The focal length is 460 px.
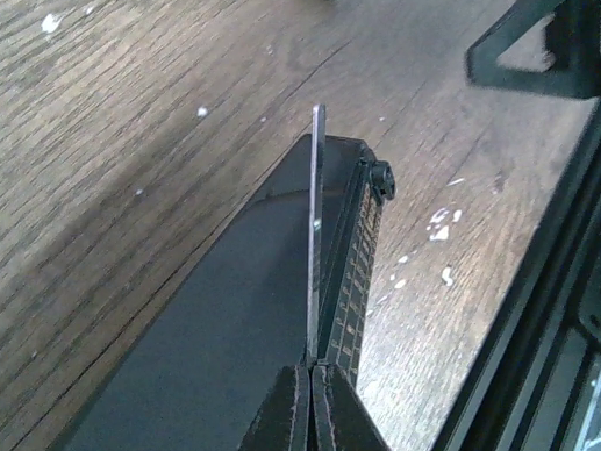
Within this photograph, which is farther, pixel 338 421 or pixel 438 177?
pixel 438 177

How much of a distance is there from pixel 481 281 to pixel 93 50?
273mm

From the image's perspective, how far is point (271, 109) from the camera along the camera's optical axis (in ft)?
0.889

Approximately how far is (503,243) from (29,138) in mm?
298

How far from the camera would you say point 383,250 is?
0.918 feet

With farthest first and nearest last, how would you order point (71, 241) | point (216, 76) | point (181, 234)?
1. point (216, 76)
2. point (181, 234)
3. point (71, 241)

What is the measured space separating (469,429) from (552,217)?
0.575 feet

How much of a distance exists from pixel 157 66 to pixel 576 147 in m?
0.338

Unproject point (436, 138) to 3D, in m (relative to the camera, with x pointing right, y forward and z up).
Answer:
(0.096, 0.318, 0.061)

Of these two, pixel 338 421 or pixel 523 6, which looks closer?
pixel 338 421

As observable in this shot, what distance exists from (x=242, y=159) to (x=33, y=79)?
4.30 inches

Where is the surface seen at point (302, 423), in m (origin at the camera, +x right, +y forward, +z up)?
(0.000, 0.069, -0.030)

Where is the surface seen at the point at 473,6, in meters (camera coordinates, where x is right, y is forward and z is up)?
(0.141, 0.366, 0.178)

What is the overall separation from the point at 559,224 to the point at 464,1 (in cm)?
19.4

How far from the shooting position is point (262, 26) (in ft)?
0.924

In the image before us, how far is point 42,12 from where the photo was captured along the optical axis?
23.2 centimetres

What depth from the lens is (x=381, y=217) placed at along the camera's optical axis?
0.284m

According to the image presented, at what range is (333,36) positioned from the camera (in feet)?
0.989

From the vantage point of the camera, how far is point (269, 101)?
27.2cm

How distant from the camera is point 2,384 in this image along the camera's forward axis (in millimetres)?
191

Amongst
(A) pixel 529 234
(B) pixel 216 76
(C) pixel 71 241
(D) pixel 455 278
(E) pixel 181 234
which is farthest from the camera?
(A) pixel 529 234

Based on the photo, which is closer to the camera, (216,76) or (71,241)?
(71,241)

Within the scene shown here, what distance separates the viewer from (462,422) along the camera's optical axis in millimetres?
275
